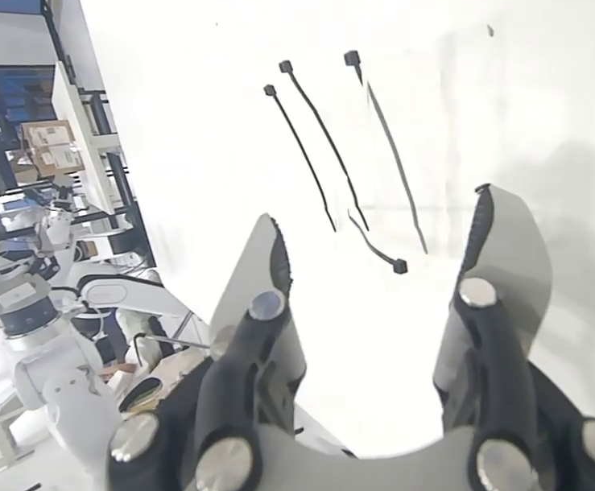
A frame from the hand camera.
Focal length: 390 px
<question>quick check: the spot at pixel (136, 102) or the spot at pixel (576, 336) closer to cam? Reply in plain English.</question>
<answer>The spot at pixel (576, 336), it seems.</answer>
<question>Tell me the distance from the camera to the spot at pixel (146, 209). Reply in plain English.</question>
<answer>76.1 centimetres or so.</answer>
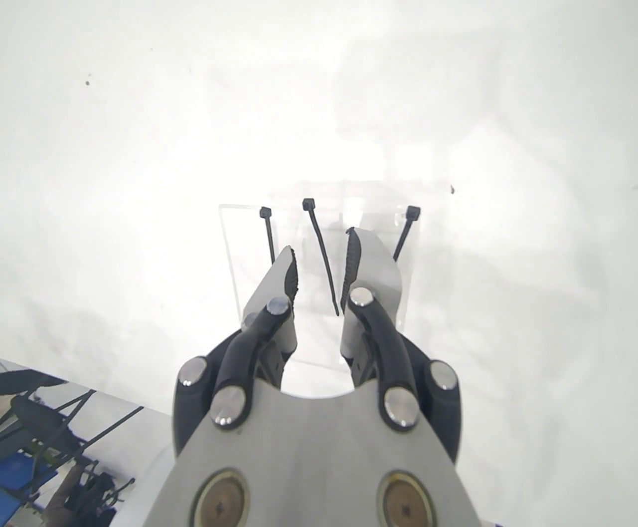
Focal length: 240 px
<question>quick check: the spot at pixel (161, 271) or the spot at pixel (481, 247) closer to cam? Reply in plain English.</question>
<answer>The spot at pixel (481, 247), it seems.</answer>
<question>Tell me the distance from the camera to the spot at pixel (114, 359). Reply in plain English.</question>
<answer>28.5 centimetres or so.</answer>
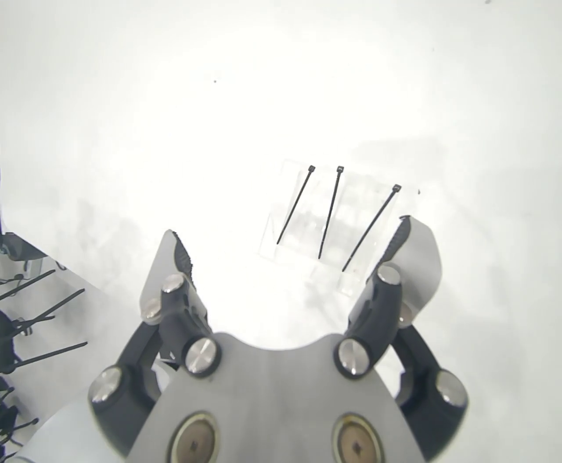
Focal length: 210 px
<question>quick check: the spot at pixel (96, 327) or the spot at pixel (336, 151) closer to cam? Reply in plain English.</question>
<answer>The spot at pixel (336, 151), it seems.</answer>
<question>Tell me the distance from the camera to the spot at pixel (76, 384). Reply in plain English.</question>
<answer>212.9 centimetres or so.</answer>
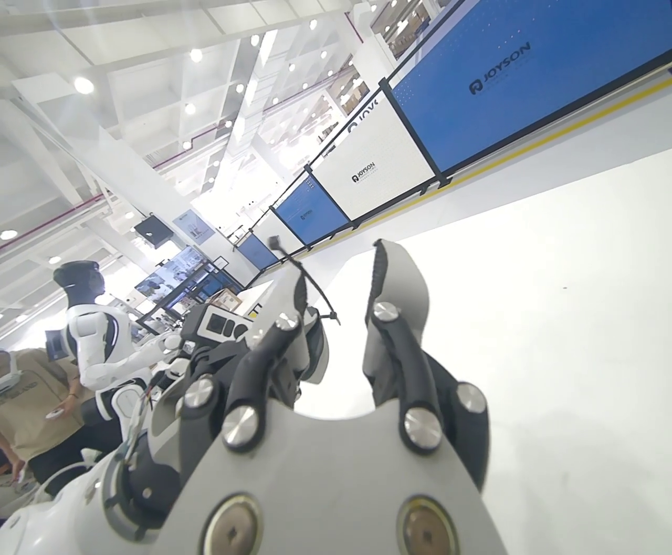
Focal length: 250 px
<question>quick check: the spot at pixel (98, 285) or the spot at pixel (220, 54) closer to cam? Reply in plain English.</question>
<answer>The spot at pixel (98, 285), it seems.</answer>
<question>Tell me the distance from the camera to the spot at pixel (379, 172). Reply in plain English.</question>
<answer>267.9 centimetres or so.</answer>
